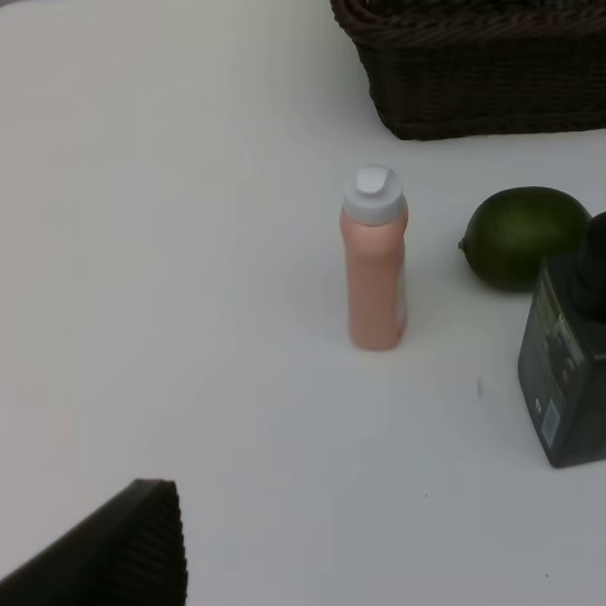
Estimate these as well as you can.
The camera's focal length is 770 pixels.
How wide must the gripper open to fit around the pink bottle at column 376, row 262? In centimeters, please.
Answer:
3.0 cm
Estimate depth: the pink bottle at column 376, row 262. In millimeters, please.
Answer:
373 mm
